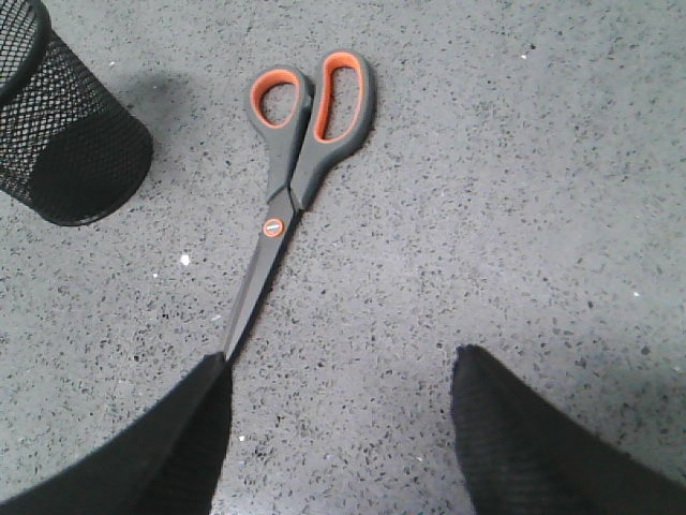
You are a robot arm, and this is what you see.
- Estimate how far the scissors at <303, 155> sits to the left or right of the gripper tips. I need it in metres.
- 0.021 m left
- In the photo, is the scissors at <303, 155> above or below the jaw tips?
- above
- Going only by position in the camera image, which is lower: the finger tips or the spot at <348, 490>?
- the spot at <348, 490>
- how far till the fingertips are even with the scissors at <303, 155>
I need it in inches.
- 7.3 in
